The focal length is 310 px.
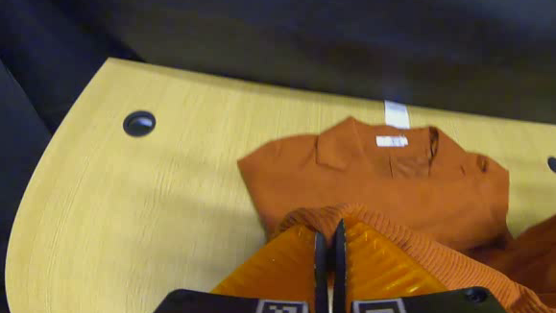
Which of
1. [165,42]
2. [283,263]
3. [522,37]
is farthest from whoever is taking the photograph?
[165,42]

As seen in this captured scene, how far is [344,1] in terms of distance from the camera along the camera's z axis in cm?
33.7

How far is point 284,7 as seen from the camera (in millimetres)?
359

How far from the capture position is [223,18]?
1.298 feet

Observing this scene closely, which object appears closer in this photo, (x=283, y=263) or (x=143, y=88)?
(x=283, y=263)

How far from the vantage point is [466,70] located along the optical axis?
0.42m

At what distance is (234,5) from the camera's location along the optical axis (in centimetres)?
36.7

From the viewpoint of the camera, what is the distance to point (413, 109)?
55.8 cm

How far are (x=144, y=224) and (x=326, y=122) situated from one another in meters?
0.36

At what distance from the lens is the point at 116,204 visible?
0.43 m

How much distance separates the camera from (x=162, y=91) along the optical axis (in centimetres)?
52.7

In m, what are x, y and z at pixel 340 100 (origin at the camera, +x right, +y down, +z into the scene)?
(0.117, -0.119, 0.559)

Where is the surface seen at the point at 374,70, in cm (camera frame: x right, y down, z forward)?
(15.9, -15.9, 46.9)

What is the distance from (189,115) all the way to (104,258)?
31.0cm

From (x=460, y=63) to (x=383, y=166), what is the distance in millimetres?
235

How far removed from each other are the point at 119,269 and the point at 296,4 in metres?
0.49

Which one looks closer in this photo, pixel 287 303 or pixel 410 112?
pixel 287 303

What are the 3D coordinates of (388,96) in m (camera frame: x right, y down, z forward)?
(0.206, -0.124, 0.535)

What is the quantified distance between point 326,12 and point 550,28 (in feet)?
1.17

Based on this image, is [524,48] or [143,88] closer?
[524,48]

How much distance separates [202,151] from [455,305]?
456 millimetres

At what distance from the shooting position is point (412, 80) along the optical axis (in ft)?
1.57

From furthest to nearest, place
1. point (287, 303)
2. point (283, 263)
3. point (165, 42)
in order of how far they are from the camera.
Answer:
point (165, 42) > point (283, 263) > point (287, 303)
